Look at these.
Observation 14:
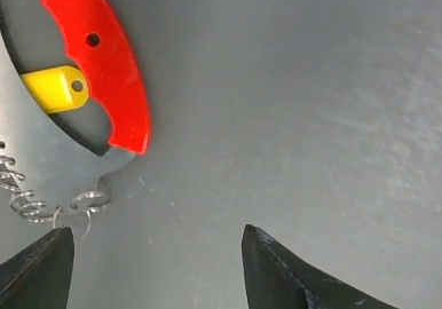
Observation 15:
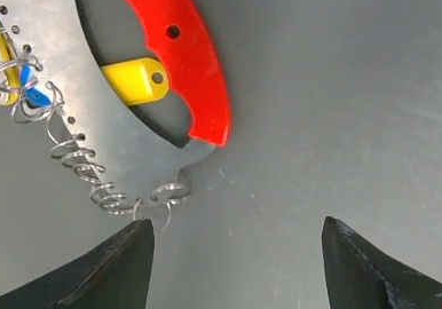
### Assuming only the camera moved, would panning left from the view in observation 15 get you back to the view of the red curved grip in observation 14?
no

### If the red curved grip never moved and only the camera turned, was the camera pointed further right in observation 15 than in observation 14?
no

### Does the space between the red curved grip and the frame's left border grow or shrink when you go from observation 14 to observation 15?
grow

